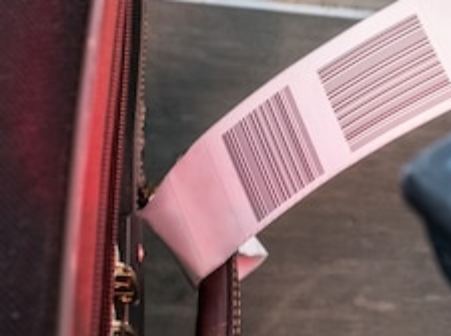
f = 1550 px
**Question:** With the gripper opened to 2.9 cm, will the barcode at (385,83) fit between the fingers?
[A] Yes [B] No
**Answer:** [B] No

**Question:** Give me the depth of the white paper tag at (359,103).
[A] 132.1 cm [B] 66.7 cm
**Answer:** [B] 66.7 cm

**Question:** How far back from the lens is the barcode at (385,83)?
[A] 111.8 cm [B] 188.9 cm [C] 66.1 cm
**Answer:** [C] 66.1 cm

